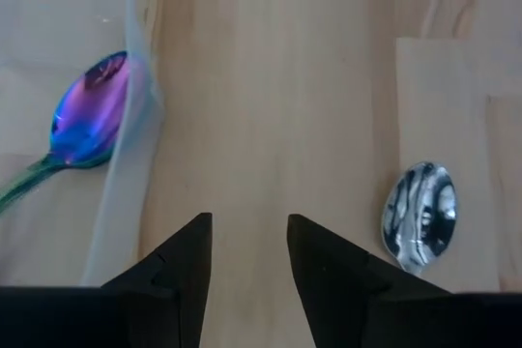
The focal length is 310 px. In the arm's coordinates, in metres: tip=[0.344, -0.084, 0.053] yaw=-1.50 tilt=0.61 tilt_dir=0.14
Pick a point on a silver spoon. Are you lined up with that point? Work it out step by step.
Silver spoon: at (419, 222)
Where the gripper would land if lowered straight down: (252, 240)
Gap right in the image ≈ 0.079 m
Gap up in the image ≈ 0.006 m
Image right, in the arm's axes = (cos(yaw), sin(yaw)) = (cos(-1.50), sin(-1.50)) = (0.071, -0.997)
Image up, in the arm's axes = (-sin(yaw), cos(yaw)) = (0.997, 0.071)
Move = gap right × image right + gap up × image up = 0.079 × (0.071, -0.997) + 0.006 × (0.997, 0.071) = (0.012, -0.078) m
New position = tip + move = (0.344, -0.084) + (0.012, -0.078) = (0.356, -0.162) m
Distance to move = √(0.012² + (-0.078)²) = 0.079 m
Lined up (within 0.02 m)? 0.079 ≥ 0.02, so no
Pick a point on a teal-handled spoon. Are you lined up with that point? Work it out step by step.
Teal-handled spoon: at (87, 117)
Where the gripper would land if lowered straight down: (252, 240)
Gap right in the image ≈ -0.080 m
Gap up in the image ≈ 0.058 m
Image right, in the arm's axes = (cos(yaw), sin(yaw)) = (cos(-1.50), sin(-1.50)) = (0.071, -0.997)
Image up, in the arm's axes = (-sin(yaw), cos(yaw)) = (0.997, 0.071)
Move = gap right × image right + gap up × image up = -0.080 × (0.071, -0.997) + 0.058 × (0.997, 0.071) = (0.052, 0.084) m
New position = tip + move = (0.344, -0.084) + (0.052, 0.084) = (0.396, 0.000) m
Distance to move = √(0.052² + 0.084²) = 0.099 m
Lined up (within 0.02 m)? 0.099 ≥ 0.02, so no
